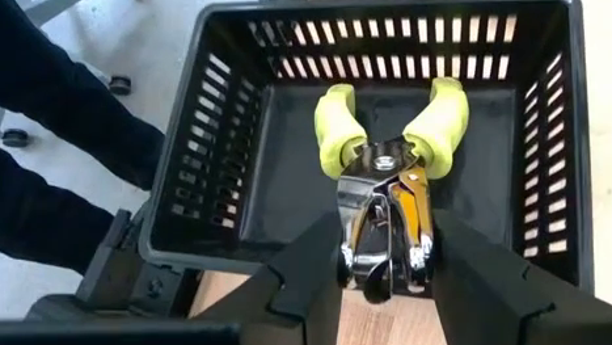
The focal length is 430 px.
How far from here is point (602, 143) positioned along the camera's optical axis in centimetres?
17.1

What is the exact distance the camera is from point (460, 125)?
0.17 metres

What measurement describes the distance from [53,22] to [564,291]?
6.290ft

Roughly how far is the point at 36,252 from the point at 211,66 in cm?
76.6

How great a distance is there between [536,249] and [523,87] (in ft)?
0.24

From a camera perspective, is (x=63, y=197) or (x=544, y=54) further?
(x=63, y=197)

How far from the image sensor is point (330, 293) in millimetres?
79

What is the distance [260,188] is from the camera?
21.5 cm

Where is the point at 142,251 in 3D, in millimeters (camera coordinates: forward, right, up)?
(164, -60, -29)

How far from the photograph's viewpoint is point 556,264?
0.431ft

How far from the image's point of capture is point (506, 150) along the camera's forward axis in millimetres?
182

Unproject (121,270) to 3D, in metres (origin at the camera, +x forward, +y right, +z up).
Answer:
(0.190, -0.078, -0.042)

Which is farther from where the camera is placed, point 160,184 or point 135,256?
point 135,256

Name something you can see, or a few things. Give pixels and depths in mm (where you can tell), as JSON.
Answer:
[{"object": "pliers", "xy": [383, 180]}, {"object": "black tray", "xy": [232, 89], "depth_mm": 202}, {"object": "black basket", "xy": [227, 148], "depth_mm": 202}]

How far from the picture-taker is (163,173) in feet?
0.57

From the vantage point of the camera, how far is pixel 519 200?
0.560ft

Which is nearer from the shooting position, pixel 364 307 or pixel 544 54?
pixel 544 54

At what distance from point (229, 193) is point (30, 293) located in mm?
1276
